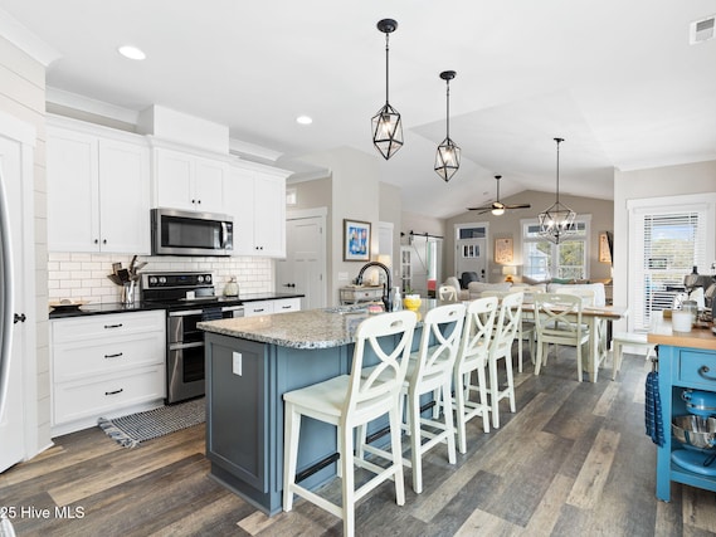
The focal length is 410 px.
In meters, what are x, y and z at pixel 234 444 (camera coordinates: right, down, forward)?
(-0.65, 0.93, 2.19)

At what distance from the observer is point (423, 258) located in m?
11.9

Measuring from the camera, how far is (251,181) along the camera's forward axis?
15.2ft

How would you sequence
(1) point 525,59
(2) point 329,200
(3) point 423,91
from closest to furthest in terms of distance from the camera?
(1) point 525,59, (3) point 423,91, (2) point 329,200

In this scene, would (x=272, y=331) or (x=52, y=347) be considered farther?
(x=52, y=347)

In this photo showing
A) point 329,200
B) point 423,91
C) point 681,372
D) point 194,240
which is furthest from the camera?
point 329,200

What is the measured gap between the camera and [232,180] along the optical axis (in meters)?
4.44

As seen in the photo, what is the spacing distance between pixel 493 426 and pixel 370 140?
10.9 ft

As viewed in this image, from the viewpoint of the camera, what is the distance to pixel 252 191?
15.3 feet

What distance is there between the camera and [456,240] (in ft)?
42.9

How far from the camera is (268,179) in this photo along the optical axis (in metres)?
4.85

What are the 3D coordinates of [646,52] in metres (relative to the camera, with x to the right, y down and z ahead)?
(1.89, -1.42, 2.61)

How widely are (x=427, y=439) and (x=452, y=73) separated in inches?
103

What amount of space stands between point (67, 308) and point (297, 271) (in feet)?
11.6

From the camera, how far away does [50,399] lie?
2884mm

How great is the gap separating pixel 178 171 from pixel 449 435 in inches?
128

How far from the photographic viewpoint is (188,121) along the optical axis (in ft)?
12.9

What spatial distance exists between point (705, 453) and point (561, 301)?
217cm

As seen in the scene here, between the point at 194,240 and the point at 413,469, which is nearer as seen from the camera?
the point at 413,469

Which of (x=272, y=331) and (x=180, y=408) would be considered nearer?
(x=272, y=331)

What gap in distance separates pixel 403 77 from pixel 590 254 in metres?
9.81

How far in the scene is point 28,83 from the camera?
2.69 metres

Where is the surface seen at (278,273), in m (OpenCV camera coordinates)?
(-1.28, 0.08, 6.72)
